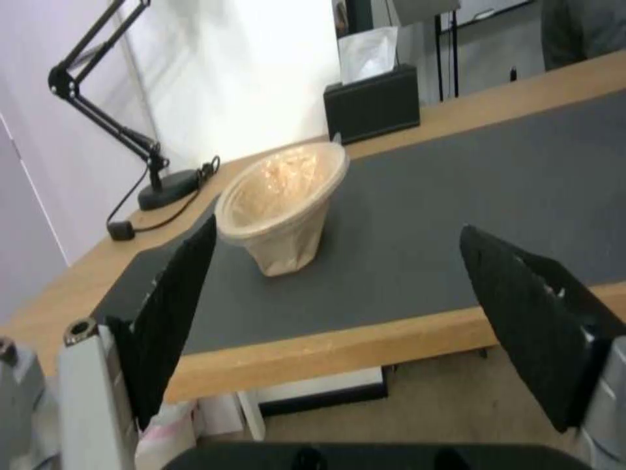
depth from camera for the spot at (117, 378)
That's 7 cm.
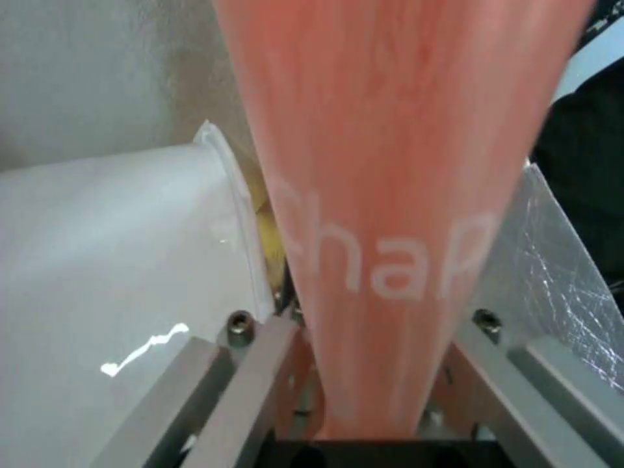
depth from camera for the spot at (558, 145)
That's 58 cm.
